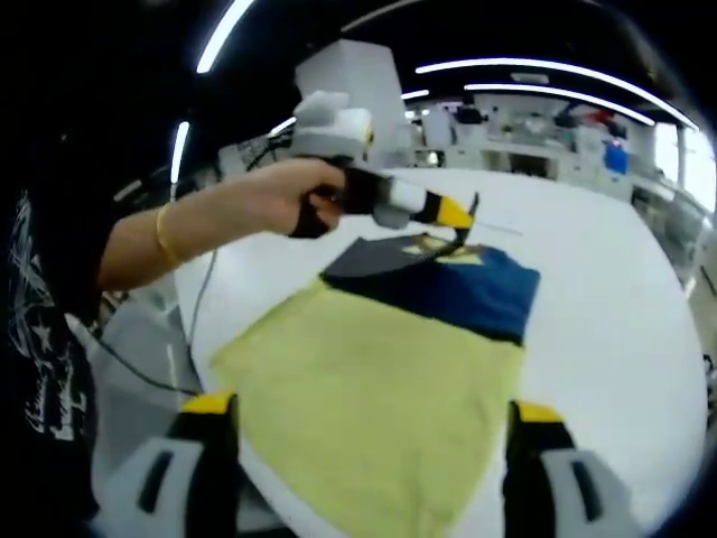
Of the two, the surface at column 490, row 426 and the brown collar at pixel column 461, row 257, the one nearest the camera is the surface at column 490, row 426.
The surface at column 276, row 325 and the brown collar at pixel column 461, row 257 sit about 312 mm from each other.
Seen from the camera, the surface at column 541, row 169 lies at a depth of 2123 mm.
The segment joining the surface at column 388, row 304 and the surface at column 541, row 169 has a length of 3272 mm.
Of the surface at column 341, row 213 and the surface at column 220, row 346, the one with the larger depth is the surface at column 220, row 346.
From the lens, the surface at column 364, row 302 is about 332 mm away.
